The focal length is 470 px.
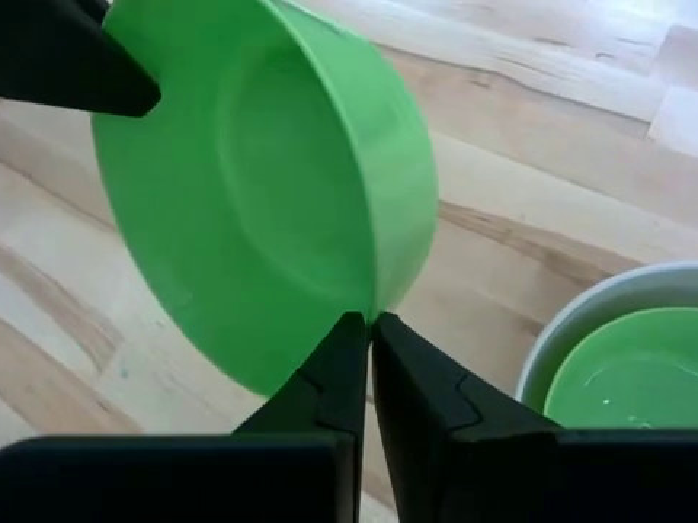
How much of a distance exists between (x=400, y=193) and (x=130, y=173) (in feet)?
0.306

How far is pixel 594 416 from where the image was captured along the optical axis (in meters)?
0.234

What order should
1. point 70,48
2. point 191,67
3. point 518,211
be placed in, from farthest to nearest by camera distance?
1. point 518,211
2. point 191,67
3. point 70,48

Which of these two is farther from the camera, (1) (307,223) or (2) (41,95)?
(1) (307,223)

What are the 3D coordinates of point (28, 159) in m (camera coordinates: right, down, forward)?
(-0.268, -0.086, 0.382)

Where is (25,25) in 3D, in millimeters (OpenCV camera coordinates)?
(-75, -54, 105)

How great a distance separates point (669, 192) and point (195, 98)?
0.894ft

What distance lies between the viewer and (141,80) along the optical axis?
0.132 meters

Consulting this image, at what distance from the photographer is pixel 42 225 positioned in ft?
1.179

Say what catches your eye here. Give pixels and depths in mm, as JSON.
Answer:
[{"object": "pale grey-white bowl", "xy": [567, 333], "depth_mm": 207}]

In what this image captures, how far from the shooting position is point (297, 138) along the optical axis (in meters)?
0.149

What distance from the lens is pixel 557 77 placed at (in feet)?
1.037

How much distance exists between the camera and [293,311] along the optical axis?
0.513 ft

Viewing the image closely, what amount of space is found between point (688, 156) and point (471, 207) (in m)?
0.129

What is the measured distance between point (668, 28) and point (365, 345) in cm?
34.8

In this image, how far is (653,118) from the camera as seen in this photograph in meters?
0.297

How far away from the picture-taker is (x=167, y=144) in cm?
15.1

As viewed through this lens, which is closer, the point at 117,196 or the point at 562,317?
the point at 117,196
